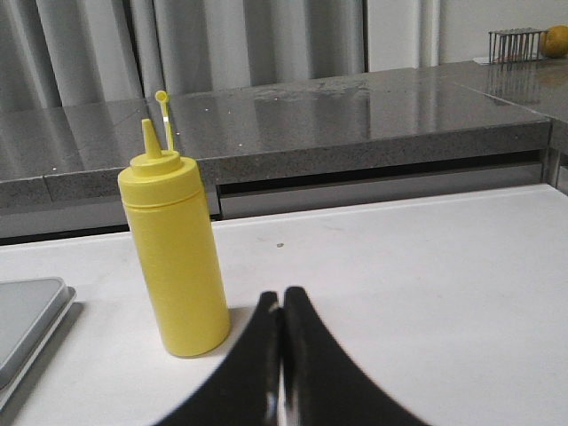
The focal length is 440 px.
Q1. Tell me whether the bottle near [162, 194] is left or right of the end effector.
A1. Left

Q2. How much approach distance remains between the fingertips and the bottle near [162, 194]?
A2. Approx. 197 mm

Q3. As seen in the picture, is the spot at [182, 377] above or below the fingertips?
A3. Below

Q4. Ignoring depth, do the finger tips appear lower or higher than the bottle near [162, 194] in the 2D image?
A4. Lower

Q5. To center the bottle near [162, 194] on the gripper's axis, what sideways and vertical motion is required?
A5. Left by 89 mm, then down by 34 mm

